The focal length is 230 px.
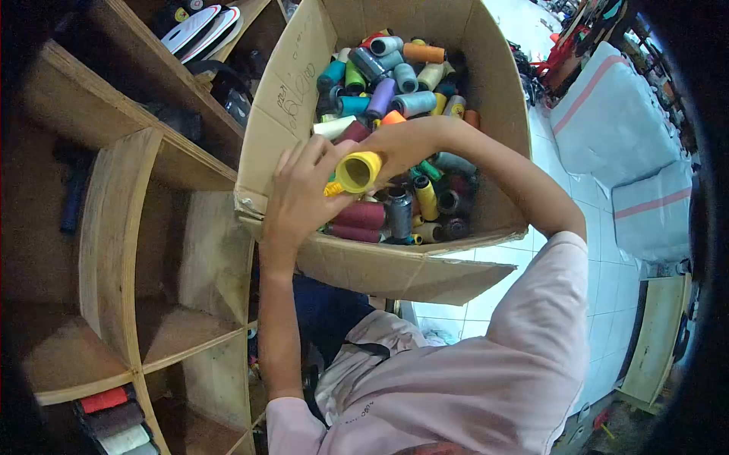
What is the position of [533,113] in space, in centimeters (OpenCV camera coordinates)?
(127.6, -81.4, 110.4)

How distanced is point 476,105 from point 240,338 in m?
0.846

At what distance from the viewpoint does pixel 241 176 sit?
0.323 meters

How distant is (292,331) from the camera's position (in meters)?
0.292

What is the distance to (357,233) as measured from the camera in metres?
0.469

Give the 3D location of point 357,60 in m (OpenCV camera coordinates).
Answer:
(0.015, -0.428, 0.476)

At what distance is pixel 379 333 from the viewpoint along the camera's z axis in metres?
0.468

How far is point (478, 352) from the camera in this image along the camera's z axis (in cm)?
19.9

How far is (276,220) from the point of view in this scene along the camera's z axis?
0.264m

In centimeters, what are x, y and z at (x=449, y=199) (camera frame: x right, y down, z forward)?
(20.9, -6.3, 46.3)

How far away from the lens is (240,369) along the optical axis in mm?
458

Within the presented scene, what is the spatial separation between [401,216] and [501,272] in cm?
24.4

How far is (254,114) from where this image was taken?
12.85 inches

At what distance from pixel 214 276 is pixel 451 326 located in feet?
3.281

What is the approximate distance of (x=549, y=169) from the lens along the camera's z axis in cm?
98.3
